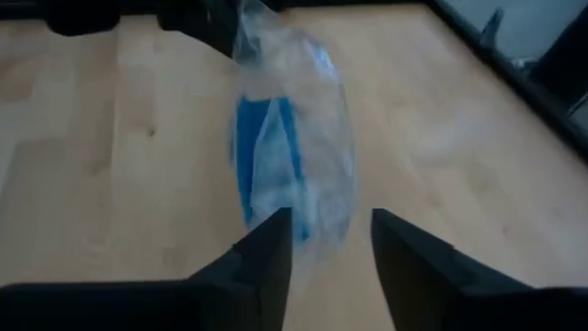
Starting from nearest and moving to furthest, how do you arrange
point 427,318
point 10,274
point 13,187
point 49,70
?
point 427,318 < point 10,274 < point 13,187 < point 49,70

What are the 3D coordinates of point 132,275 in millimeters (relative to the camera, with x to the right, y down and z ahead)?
(-126, 86, 245)

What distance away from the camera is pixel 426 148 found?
0.35 metres

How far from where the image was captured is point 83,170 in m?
0.30

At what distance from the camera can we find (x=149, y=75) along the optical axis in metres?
0.39

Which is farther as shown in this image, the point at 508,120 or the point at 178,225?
the point at 508,120

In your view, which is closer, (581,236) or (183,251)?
(183,251)

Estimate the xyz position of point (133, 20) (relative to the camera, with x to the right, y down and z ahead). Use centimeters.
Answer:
(-23.1, -20.9, 45.5)

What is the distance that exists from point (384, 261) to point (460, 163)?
12.04 inches

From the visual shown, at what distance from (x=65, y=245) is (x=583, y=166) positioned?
0.54 m

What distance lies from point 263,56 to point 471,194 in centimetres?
27.1

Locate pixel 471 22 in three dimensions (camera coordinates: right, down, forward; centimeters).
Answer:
(30.2, -24.3, 52.1)

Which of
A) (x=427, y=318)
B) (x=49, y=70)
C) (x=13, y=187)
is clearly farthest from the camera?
(x=49, y=70)

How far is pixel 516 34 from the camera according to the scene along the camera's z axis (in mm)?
2254

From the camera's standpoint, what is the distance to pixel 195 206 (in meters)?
0.28

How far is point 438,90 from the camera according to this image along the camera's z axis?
1.389ft

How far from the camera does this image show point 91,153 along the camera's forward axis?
0.31 meters

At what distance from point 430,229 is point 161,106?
0.31 metres

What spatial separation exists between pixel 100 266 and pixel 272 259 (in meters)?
0.24

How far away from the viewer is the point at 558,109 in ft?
1.31

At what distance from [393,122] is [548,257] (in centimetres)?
20.4

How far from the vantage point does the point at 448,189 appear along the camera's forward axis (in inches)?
12.71

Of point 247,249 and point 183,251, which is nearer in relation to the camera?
point 247,249
